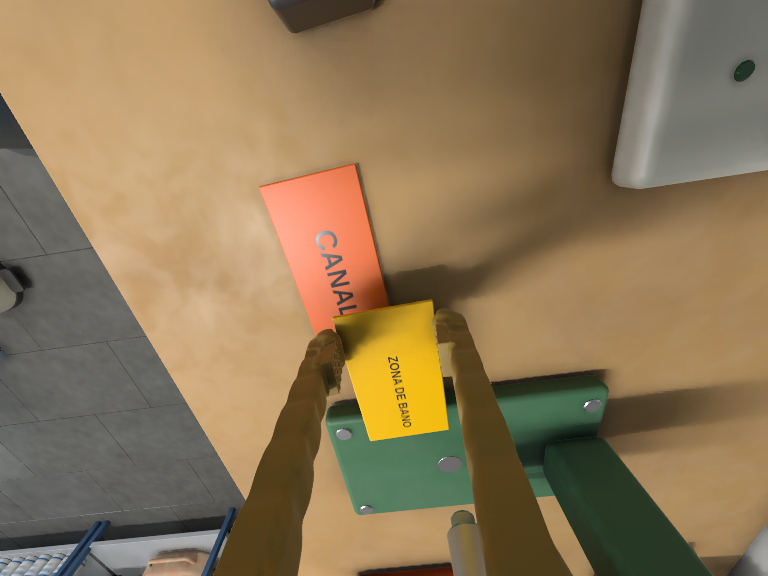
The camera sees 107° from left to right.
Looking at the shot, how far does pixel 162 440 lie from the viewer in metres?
1.541

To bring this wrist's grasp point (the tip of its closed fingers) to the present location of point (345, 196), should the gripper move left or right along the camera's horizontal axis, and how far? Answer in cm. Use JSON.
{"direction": "left", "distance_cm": 2.6}

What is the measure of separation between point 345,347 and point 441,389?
2.85 inches

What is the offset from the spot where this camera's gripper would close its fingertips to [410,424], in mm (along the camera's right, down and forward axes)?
(17, 68, 35)

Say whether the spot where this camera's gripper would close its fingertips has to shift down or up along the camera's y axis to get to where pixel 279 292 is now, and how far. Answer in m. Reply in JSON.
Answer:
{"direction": "up", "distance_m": 0.028}

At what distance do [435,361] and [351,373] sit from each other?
55 mm

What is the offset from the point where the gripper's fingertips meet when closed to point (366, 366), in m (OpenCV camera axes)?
(-0.014, 0.019, 0.011)

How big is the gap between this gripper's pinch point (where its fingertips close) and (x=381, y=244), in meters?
0.063

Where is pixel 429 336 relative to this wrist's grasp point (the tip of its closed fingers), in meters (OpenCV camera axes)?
(0.025, -0.002, 0.003)

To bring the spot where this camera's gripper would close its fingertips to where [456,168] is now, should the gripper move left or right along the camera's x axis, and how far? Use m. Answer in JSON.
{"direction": "right", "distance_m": 0.041}

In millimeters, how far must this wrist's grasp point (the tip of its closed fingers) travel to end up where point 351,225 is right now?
75

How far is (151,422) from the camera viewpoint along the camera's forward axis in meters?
1.482

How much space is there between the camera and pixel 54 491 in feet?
5.633

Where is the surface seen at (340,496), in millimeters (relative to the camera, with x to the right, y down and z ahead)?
(-47, 225, 306)

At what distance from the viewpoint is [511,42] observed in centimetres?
14.4

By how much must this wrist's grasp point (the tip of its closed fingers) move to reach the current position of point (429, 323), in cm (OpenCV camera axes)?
(2.5, -1.0, -0.1)

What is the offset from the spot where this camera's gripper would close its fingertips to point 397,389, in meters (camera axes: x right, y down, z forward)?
(0.007, 0.037, 0.020)

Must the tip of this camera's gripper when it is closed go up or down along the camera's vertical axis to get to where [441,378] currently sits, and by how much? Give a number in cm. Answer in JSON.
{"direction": "down", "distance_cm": 2.9}

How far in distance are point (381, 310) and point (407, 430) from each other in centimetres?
10.3

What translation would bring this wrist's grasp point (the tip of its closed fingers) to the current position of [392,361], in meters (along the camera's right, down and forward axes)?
(0.003, 0.016, 0.010)
